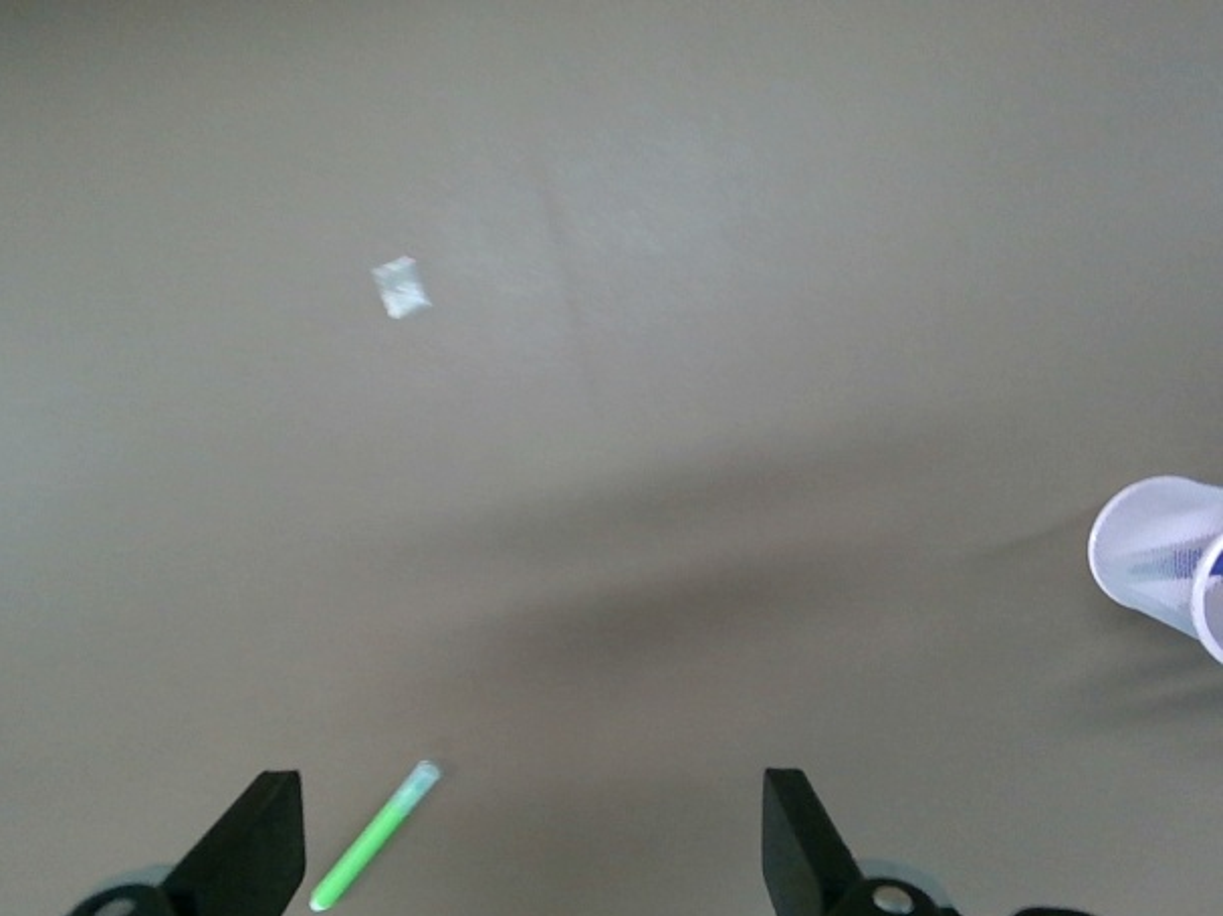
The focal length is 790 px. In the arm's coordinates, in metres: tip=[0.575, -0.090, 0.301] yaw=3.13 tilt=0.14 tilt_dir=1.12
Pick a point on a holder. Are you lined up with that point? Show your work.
Holder: pixel (1163, 561)
Where the gripper would land: (596, 485)
Gap right in the picture ≈ 0.300 m
Gap up in the picture ≈ -0.034 m
Picture right, in the arm's axes = (cos(yaw), sin(yaw)) = (cos(3.13), sin(3.13)) = (-1.000, 0.012)
Picture up, in the arm's axes = (-sin(yaw), cos(yaw)) = (-0.012, -1.000)
Move = gap right × picture right + gap up × picture up = 0.300 × (-1.000, 0.012) + (-0.034) × (-0.012, -1.000) = (-0.300, 0.038) m
Goal = tip + move = (0.575, -0.090) + (-0.300, 0.038) = (0.275, -0.052) m
Length of the move = √((-0.300)² + 0.038²) = 0.302 m
Lined up (within 0.02 m)? 0.302 ≥ 0.02, so no
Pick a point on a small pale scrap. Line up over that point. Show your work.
Small pale scrap: pixel (398, 287)
Where the gripper would land: (596, 485)
Gap right in the picture ≈ -0.113 m
Gap up in the picture ≈ 0.118 m
Picture right, in the arm's axes = (cos(yaw), sin(yaw)) = (cos(3.13), sin(3.13)) = (-1.000, 0.012)
Picture up, in the arm's axes = (-sin(yaw), cos(yaw)) = (-0.012, -1.000)
Move = gap right × picture right + gap up × picture up = -0.113 × (-1.000, 0.012) + 0.118 × (-0.012, -1.000) = (0.112, -0.119) m
Goal = tip + move = (0.575, -0.090) + (0.112, -0.119) = (0.687, -0.209) m
Length of the move = √(0.112² + (-0.119)²) = 0.163 m
Lined up before moving (within 0.02 m)? 0.163 ≥ 0.02, so no
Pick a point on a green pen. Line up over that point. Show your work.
Green pen: pixel (372, 838)
Where the gripper would land: (596, 485)
Gap right in the picture ≈ -0.155 m
Gap up in the picture ≈ -0.240 m
Picture right, in the arm's axes = (cos(yaw), sin(yaw)) = (cos(3.13), sin(3.13)) = (-1.000, 0.012)
Picture up, in the arm's axes = (-sin(yaw), cos(yaw)) = (-0.012, -1.000)
Move = gap right × picture right + gap up × picture up = -0.155 × (-1.000, 0.012) + (-0.240) × (-0.012, -1.000) = (0.158, 0.238) m
Goal = tip + move = (0.575, -0.090) + (0.158, 0.238) = (0.733, 0.148) m
Length of the move = √(0.158² + 0.238²) = 0.286 m
Lined up before moving (within 0.02 m)? 0.286 ≥ 0.02, so no
